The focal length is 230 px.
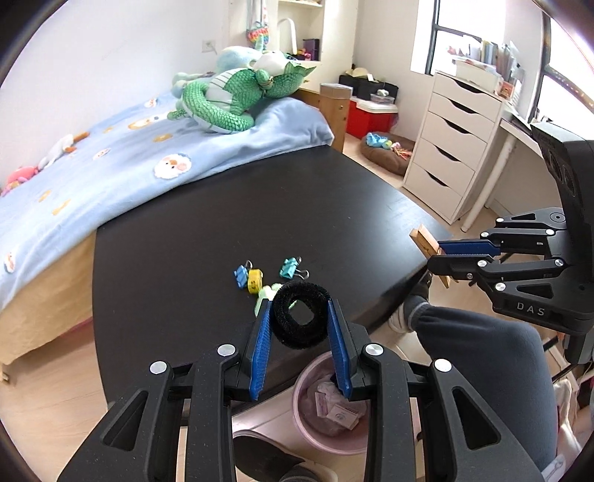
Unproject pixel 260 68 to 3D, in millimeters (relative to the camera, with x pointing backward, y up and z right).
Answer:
(-470, 499, -106)

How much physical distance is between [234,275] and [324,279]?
115 mm

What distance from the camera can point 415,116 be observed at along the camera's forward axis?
1.331 m

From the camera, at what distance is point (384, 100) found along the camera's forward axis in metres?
1.294

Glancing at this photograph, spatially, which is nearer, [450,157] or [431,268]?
[431,268]

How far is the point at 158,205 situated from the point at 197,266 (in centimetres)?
19.1

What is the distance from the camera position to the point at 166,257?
29.6cm

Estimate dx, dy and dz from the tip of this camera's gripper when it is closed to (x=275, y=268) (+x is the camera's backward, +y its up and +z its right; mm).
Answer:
(-163, 12, -31)

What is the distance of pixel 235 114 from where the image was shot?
1.621ft

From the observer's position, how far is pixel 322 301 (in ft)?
0.397

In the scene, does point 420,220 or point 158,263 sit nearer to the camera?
point 158,263

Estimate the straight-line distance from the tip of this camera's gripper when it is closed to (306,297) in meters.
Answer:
0.012

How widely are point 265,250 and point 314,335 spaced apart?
0.684 feet

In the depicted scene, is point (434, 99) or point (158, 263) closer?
point (158, 263)

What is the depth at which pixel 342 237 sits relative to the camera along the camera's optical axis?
33.5 centimetres

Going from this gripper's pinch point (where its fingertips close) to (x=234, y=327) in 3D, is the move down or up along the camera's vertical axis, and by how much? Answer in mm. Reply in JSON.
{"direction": "down", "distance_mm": 50}

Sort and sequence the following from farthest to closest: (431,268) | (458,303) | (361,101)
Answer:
(361,101) > (458,303) > (431,268)

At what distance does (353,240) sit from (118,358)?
1.195 ft

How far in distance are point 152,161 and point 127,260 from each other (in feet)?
0.840

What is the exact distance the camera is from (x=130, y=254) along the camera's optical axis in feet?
0.969

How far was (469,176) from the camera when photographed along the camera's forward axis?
0.766 metres

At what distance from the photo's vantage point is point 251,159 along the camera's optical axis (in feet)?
1.556

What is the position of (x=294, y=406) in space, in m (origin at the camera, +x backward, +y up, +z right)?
(-0.317, -0.260, -0.008)

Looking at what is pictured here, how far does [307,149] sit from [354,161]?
123 mm

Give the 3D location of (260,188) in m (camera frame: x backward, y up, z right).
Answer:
(-0.412, 0.117, -0.074)

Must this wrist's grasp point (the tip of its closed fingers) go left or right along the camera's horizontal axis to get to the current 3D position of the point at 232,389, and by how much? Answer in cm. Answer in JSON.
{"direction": "left", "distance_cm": 2.3}

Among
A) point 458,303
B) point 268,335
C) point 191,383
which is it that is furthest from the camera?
point 458,303
